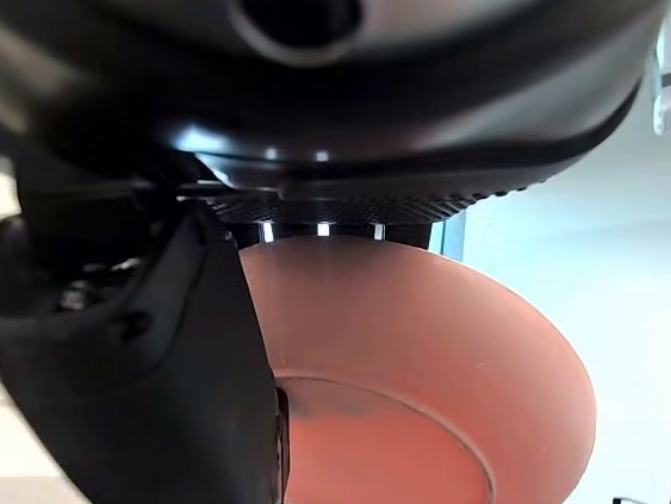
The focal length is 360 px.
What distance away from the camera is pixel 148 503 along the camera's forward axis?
0.202ft

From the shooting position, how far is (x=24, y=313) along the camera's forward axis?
0.047 m

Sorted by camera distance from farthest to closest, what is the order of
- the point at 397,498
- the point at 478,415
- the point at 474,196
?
1. the point at 397,498
2. the point at 478,415
3. the point at 474,196

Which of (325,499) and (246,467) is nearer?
(246,467)

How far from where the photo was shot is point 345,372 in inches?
3.60

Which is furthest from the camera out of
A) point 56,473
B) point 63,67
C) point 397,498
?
point 56,473

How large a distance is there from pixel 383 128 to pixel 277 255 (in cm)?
6.0

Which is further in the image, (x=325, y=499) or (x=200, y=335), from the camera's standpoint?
(x=325, y=499)

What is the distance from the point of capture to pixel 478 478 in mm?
119

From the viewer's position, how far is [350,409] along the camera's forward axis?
0.407 feet

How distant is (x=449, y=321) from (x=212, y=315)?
0.064 meters

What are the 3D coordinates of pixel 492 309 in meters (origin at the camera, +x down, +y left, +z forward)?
(0.016, -0.045, 0.100)

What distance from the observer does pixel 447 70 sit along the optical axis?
1.86 inches

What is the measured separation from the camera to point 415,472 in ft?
0.443

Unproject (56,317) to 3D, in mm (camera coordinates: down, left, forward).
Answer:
(9, 36, 47)

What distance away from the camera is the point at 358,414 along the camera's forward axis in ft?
0.409

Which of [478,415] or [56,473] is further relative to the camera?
[56,473]

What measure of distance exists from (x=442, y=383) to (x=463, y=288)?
1.06 inches

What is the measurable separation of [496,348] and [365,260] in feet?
0.145

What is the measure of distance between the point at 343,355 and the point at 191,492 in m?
0.044

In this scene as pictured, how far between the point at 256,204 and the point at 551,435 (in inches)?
4.29

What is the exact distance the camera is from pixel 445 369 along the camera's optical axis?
0.094m

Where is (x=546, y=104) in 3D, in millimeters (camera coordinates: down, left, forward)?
(-21, -30, 51)
